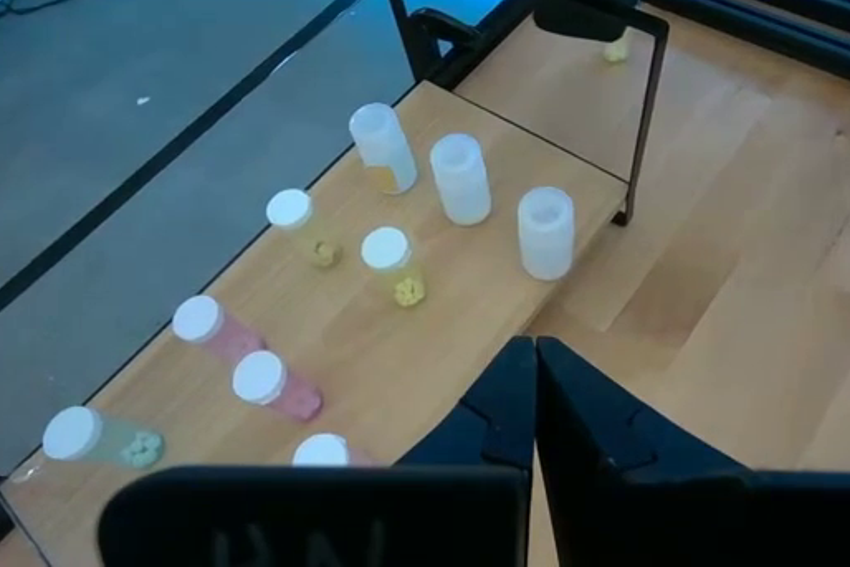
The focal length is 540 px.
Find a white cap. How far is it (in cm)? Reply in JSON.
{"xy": [73, 428], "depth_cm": 27.4}
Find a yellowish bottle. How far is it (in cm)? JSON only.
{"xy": [290, 209], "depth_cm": 32.1}
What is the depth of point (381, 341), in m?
0.343
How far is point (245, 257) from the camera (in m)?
0.382
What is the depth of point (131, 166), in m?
1.679
